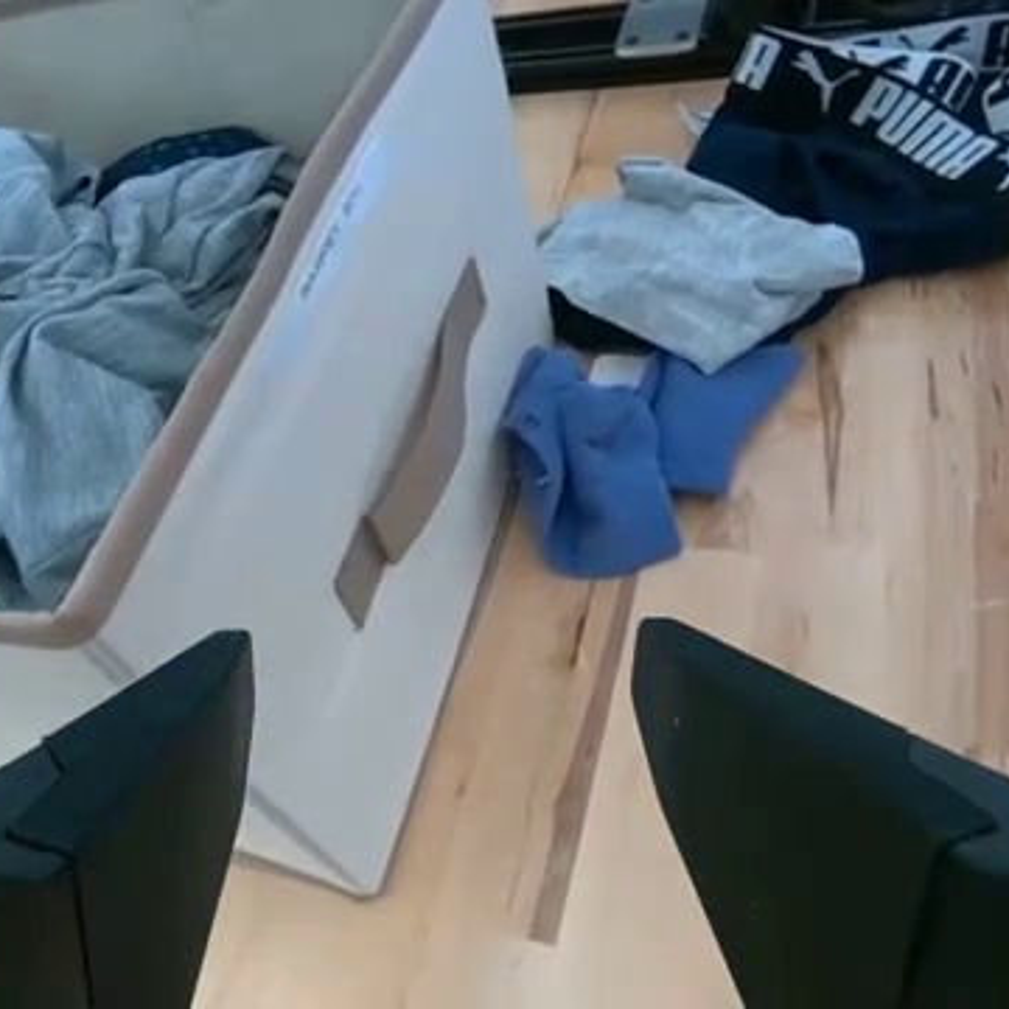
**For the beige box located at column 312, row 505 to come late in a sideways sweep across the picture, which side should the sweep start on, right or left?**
right

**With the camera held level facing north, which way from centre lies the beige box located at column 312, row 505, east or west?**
west

